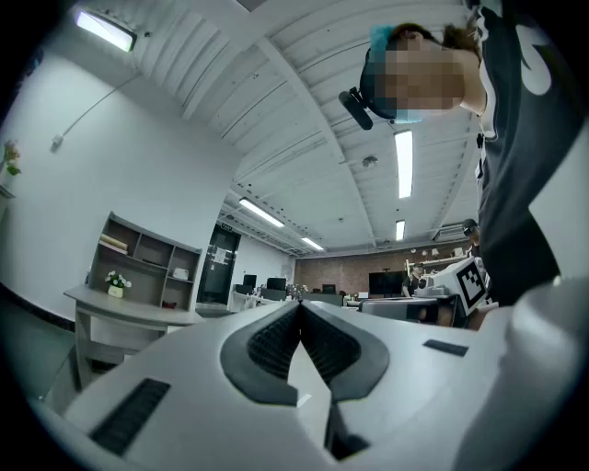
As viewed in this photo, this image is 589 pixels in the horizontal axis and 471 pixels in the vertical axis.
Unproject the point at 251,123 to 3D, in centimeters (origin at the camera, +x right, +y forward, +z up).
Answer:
(-58.9, 147.9, 144.0)

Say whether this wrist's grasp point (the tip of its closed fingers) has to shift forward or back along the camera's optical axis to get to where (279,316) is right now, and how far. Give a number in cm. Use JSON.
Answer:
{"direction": "back", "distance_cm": 3.0}

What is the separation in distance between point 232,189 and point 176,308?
220.6cm

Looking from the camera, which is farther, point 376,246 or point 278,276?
point 278,276

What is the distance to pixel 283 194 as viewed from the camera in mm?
2809

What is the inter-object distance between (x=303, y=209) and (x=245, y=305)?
3565 millimetres

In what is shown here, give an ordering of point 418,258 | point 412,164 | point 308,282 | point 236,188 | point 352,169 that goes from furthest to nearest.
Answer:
1. point 308,282
2. point 418,258
3. point 236,188
4. point 352,169
5. point 412,164

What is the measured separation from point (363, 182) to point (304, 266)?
407.7 centimetres

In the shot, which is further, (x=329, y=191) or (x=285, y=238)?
(x=285, y=238)

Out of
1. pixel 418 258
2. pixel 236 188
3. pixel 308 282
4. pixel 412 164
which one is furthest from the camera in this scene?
pixel 308 282

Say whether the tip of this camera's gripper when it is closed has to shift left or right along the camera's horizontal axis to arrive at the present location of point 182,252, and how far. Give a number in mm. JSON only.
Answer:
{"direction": "left", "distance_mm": 1115}

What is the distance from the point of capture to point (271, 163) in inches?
82.15

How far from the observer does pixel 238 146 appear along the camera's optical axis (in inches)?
70.93

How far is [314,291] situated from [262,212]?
327.9 cm

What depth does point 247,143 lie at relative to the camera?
1752 millimetres

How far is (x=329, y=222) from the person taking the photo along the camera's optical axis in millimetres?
3669

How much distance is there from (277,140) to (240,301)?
4445 millimetres

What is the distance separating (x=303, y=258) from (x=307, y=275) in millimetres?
723

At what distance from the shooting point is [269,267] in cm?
507.7

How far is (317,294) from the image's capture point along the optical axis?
2.456 meters

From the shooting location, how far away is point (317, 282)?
5.037 m

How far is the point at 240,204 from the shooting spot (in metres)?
3.135

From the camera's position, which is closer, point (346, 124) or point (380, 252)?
point (346, 124)

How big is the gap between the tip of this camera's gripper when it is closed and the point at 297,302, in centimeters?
1.1

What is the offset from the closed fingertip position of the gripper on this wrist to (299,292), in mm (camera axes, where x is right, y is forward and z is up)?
(50, 2868, -1273)

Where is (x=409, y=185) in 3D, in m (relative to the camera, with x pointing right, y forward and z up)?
(1.607, 1.596, 0.696)

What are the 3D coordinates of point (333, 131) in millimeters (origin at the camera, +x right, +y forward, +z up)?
(444, 1429, 1253)
